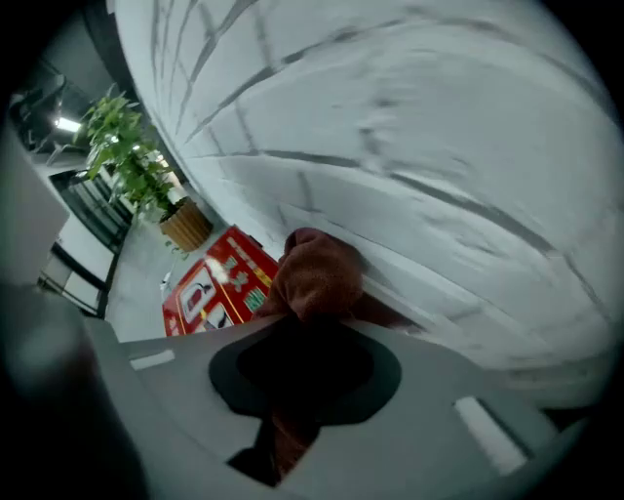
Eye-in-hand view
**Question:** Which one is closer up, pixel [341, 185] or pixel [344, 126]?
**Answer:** pixel [344, 126]

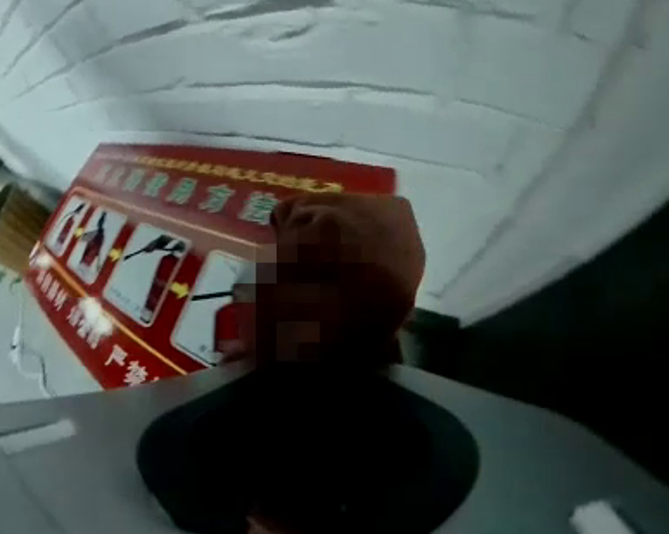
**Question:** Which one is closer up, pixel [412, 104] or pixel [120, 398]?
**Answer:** pixel [120, 398]

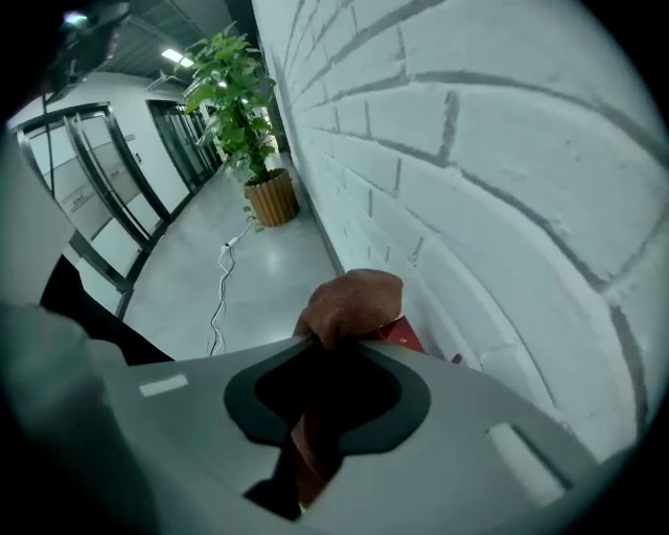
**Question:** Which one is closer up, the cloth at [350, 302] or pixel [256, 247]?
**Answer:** cloth at [350, 302]

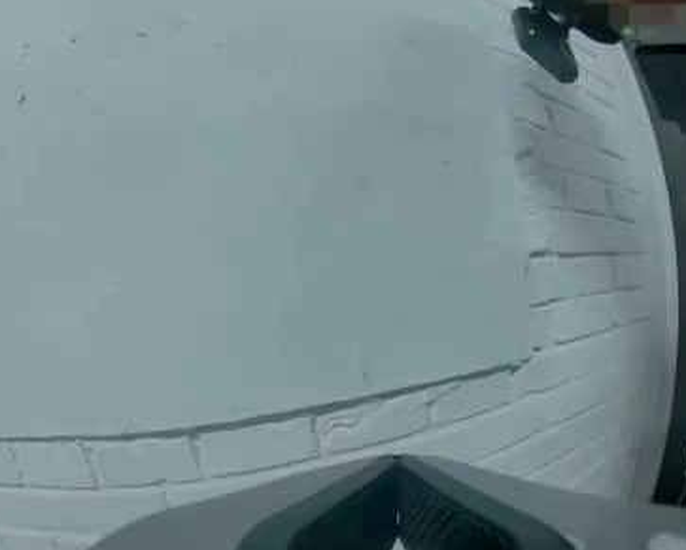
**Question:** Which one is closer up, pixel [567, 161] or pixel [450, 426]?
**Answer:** pixel [450, 426]

